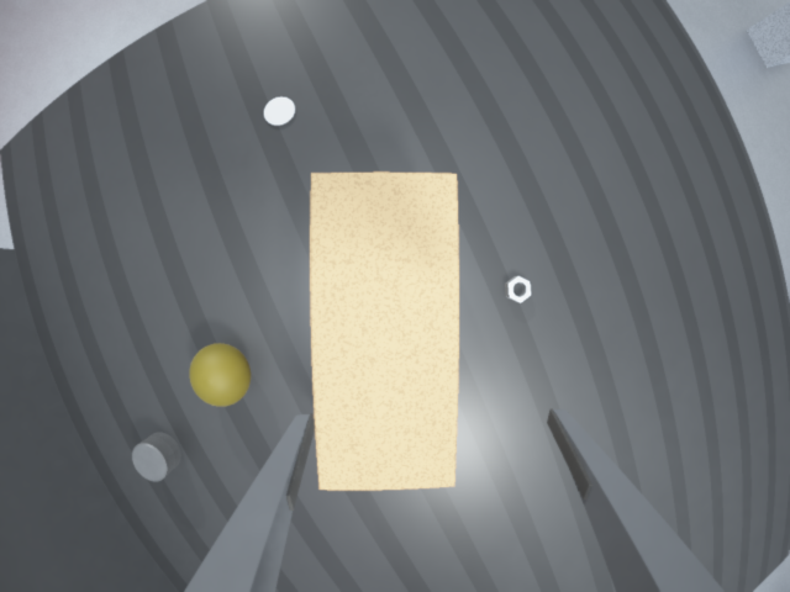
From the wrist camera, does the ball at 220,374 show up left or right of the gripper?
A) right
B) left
B)
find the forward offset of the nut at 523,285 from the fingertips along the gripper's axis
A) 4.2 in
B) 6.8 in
B)
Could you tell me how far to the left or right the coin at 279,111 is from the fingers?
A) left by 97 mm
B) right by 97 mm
A)
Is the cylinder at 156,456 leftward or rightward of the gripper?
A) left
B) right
A)
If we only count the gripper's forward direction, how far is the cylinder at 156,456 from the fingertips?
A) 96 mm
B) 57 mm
A)
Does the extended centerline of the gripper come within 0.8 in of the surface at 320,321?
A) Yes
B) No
B)
